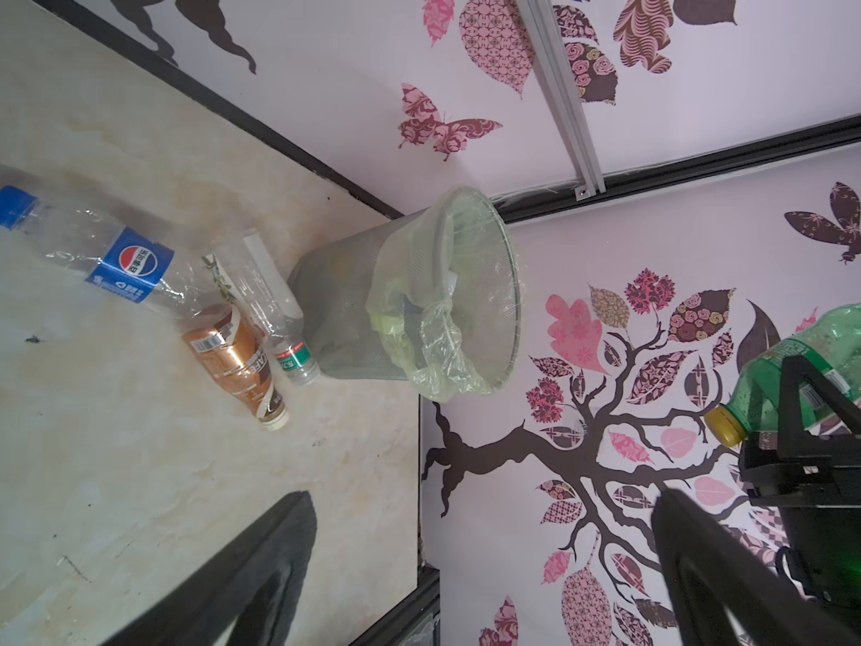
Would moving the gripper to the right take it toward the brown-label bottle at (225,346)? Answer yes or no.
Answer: No
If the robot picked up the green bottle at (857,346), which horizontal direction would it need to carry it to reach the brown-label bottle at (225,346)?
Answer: left
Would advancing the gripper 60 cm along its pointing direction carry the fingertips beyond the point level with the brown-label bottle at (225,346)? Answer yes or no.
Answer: Yes
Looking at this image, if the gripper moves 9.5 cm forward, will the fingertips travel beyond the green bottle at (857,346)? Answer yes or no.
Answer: No
